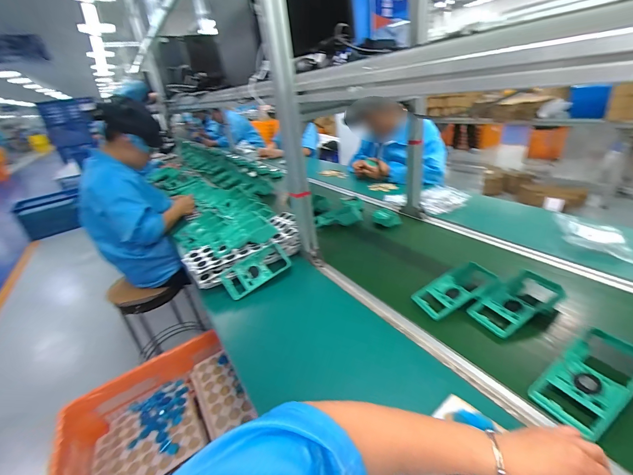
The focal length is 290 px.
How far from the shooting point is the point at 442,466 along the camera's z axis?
309 mm

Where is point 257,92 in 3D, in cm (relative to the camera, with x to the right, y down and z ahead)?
(-17.4, -42.4, 84.9)

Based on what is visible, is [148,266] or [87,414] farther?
[148,266]

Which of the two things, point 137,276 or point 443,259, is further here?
point 137,276

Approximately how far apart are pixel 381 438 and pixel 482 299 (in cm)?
41.6

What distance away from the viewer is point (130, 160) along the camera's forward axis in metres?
1.238

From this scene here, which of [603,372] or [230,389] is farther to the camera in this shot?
[230,389]

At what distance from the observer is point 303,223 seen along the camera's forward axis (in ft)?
2.708

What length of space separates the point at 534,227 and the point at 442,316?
499 mm

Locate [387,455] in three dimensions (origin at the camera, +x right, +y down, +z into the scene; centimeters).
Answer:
(7.7, 23.9, 31.8)

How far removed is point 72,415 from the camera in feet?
3.107

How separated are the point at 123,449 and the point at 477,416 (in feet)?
3.576

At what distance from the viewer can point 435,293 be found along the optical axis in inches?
26.15

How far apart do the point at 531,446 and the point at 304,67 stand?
0.870 meters

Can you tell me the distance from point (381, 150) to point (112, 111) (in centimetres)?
122.4

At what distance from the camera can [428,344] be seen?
557mm

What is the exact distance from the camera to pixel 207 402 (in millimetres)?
970

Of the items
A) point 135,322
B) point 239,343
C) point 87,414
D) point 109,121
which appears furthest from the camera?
point 135,322

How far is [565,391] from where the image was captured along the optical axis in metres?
0.444

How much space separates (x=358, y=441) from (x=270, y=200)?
142.1 cm

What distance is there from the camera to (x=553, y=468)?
11.32 inches

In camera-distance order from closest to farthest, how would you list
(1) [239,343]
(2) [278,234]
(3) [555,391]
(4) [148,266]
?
(3) [555,391] < (1) [239,343] < (2) [278,234] < (4) [148,266]

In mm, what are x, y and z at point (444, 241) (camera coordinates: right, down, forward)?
(462, 16, 1049)
